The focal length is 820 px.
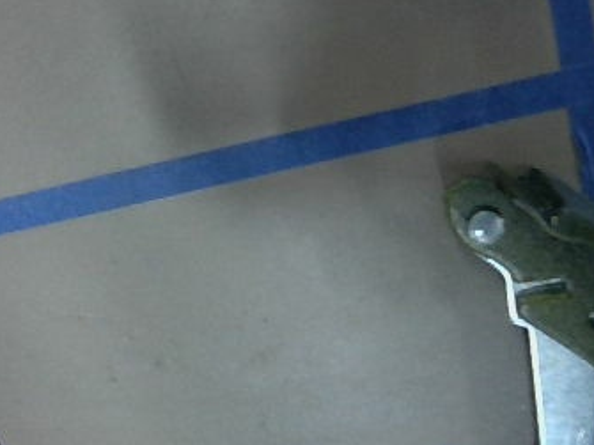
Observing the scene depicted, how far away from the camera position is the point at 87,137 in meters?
0.213

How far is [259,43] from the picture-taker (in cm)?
20.3

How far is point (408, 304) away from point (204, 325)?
5.7 cm

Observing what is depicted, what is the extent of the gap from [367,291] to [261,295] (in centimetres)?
2.9

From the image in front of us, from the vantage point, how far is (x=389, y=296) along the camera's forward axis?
0.228 metres

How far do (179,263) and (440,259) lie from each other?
0.071 metres

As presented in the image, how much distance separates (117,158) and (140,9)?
3.9cm

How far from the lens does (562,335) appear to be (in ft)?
0.710

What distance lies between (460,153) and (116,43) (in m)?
0.092

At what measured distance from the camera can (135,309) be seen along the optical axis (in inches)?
9.05

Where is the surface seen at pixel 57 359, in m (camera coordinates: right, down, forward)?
(-0.068, 0.039, 0.236)

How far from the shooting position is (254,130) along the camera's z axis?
8.32 inches

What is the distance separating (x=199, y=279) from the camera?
0.744 ft

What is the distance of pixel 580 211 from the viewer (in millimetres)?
193

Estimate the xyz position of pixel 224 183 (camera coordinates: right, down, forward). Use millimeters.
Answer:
(-19, -10, 217)

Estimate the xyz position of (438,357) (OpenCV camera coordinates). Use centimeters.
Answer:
(4.0, 3.8, 23.5)

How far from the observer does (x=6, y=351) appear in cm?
23.5

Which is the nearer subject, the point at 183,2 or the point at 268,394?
the point at 183,2

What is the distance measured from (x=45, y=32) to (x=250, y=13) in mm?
51

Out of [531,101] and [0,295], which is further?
[0,295]

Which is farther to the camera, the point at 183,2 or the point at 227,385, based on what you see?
the point at 227,385
